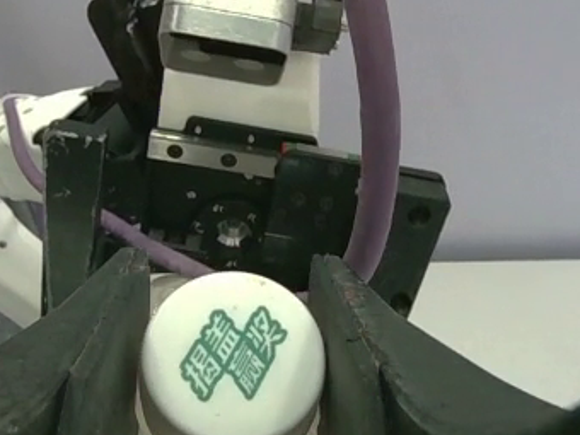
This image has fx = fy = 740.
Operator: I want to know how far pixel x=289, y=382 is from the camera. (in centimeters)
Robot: approx. 11.7 cm
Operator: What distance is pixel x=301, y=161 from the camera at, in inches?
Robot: approx. 10.4 in
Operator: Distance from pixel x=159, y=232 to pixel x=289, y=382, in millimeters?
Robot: approx. 183 mm
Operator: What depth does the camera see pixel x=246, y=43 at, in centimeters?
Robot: approx. 23.1 cm
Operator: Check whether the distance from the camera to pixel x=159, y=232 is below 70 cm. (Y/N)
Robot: Y
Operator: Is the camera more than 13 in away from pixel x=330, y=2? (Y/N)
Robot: N
